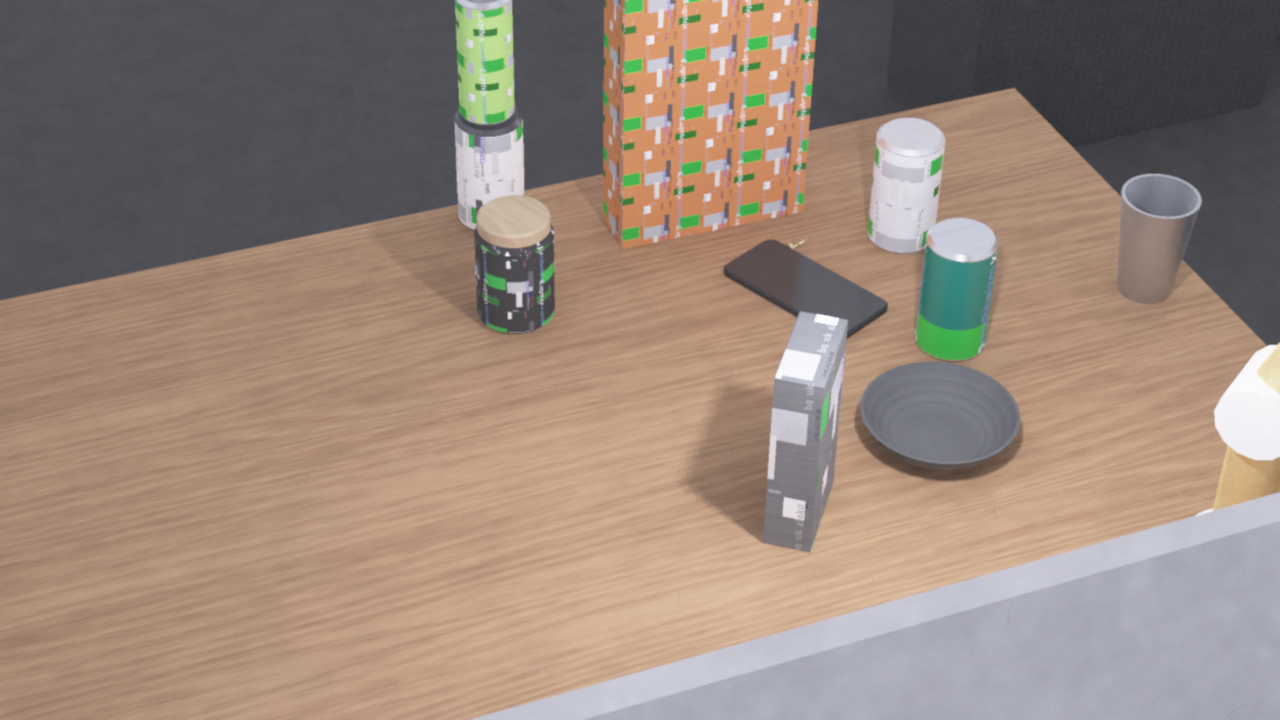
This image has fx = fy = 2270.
<question>In this picture, how far from the camera is the can at column 956, row 289 in m? Just the number.</question>
<answer>2.05</answer>
<question>depth of the bowl at column 940, row 415
In m, please. Just the number.</question>
<answer>2.04</answer>
<question>Not the pixel distance, the real one: how far is the bowl at column 940, row 415 from pixel column 1096, row 66 in m? Just the number.</question>
<answer>1.89</answer>
<question>From this vantage point, how far off is pixel column 1096, row 66 in m? Just the number.</question>
<answer>3.79</answer>
<question>From where this photo was taken, how far away is the cup at column 1154, row 235 in m? Just the number.</question>
<answer>2.12</answer>
